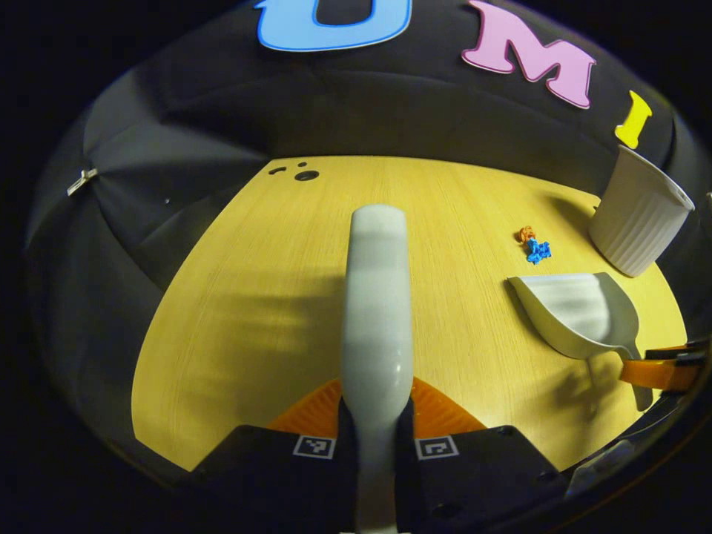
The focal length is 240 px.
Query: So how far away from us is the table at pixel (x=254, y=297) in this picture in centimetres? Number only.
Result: 26.0
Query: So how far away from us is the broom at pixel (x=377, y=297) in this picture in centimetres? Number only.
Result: 12.0
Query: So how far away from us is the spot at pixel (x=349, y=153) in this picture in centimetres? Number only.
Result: 52.7
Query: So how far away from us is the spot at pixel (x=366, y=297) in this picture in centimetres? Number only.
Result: 12.0
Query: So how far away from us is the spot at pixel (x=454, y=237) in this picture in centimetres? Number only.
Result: 32.7
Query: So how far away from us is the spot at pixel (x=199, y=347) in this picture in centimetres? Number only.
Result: 21.1
